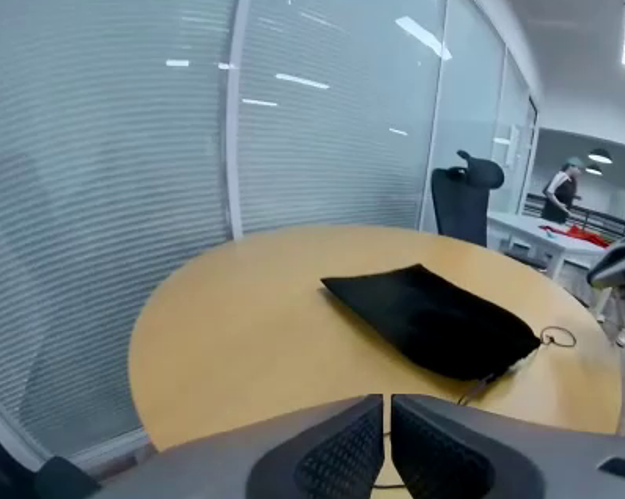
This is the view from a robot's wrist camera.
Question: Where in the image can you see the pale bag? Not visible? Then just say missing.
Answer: missing

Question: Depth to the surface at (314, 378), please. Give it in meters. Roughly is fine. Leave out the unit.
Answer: 0.24

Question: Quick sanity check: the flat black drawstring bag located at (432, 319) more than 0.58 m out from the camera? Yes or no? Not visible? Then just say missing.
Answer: no

